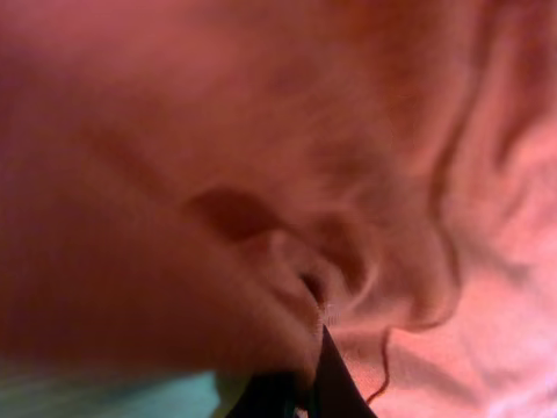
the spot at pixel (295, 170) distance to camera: 0.106 meters
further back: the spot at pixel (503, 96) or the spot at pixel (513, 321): the spot at pixel (513, 321)
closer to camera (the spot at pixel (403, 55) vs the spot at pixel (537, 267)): the spot at pixel (403, 55)
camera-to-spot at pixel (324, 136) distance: 0.107 meters
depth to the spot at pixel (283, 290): 0.108 meters
